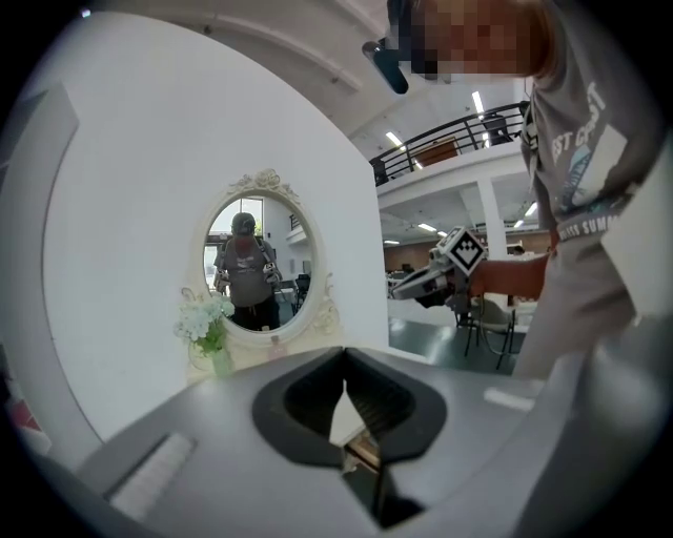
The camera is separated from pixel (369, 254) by 4.0 ft.
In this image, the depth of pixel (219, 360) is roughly 1.4 ft.
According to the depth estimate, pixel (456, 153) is 7.5 ft from the camera.
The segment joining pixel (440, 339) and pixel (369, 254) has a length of 7.7 ft.
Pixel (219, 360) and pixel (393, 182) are 13.1 ft apart.
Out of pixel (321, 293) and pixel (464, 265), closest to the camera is pixel (464, 265).
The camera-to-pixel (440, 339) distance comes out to 7.8 ft.
